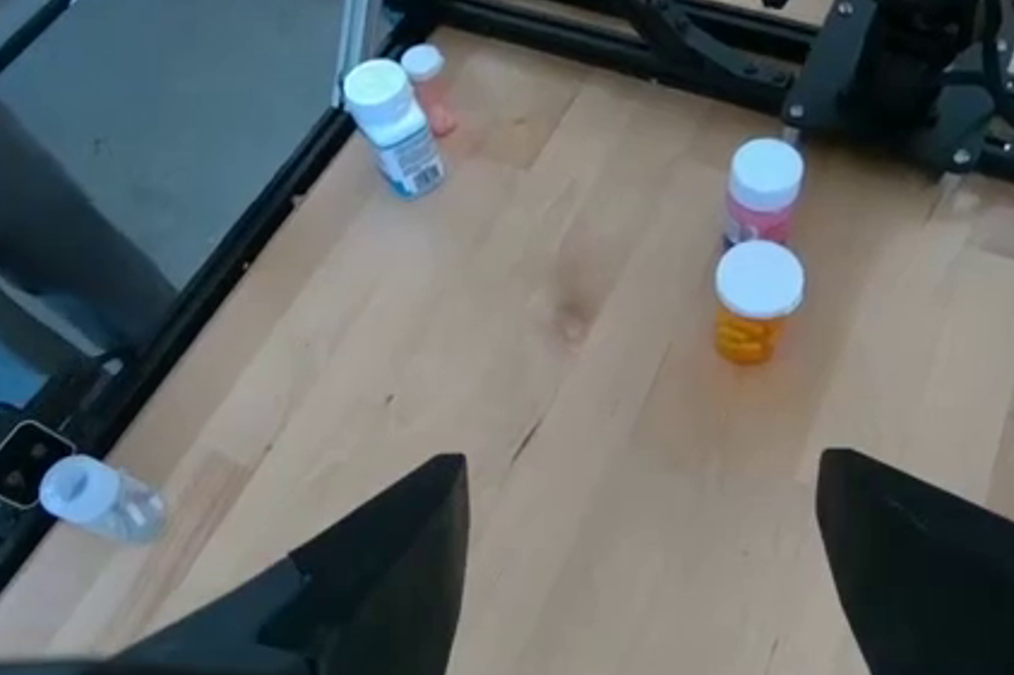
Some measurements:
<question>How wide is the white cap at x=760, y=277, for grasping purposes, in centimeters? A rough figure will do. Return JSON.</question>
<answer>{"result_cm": 4}</answer>
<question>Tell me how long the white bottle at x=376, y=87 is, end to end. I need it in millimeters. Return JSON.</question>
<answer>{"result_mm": 91}</answer>
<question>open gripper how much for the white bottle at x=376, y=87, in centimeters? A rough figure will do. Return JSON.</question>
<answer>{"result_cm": 4}</answer>
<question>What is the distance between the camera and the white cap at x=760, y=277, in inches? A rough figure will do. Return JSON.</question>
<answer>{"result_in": 16}</answer>
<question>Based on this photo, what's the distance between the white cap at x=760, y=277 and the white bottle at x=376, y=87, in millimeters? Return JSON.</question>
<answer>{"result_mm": 260}</answer>
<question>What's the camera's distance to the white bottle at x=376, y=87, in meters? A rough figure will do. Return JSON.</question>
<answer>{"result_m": 0.47}</answer>
